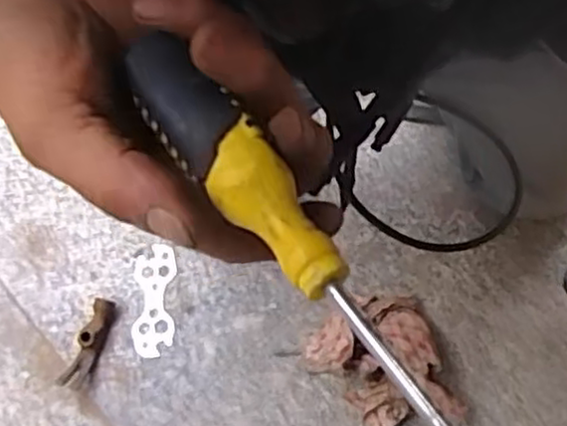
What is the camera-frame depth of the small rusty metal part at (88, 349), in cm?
80.9
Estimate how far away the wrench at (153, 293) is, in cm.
83.3
